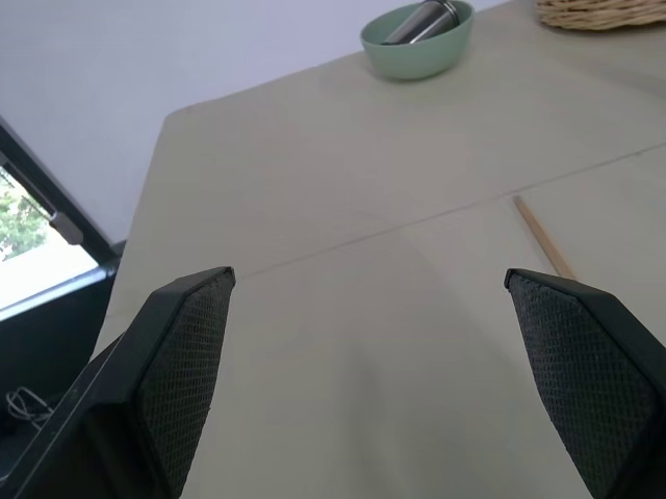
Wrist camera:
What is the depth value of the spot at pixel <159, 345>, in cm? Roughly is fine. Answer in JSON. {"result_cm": 6}
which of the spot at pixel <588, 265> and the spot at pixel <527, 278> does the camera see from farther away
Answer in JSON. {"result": "spot at pixel <588, 265>"}
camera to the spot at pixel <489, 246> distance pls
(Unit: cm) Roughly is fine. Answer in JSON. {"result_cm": 28}
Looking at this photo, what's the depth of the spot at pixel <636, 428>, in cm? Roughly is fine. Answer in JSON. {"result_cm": 6}
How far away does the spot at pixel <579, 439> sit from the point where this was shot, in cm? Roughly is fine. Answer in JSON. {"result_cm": 7}
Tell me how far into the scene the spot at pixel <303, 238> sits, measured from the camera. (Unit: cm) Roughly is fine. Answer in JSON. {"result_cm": 34}
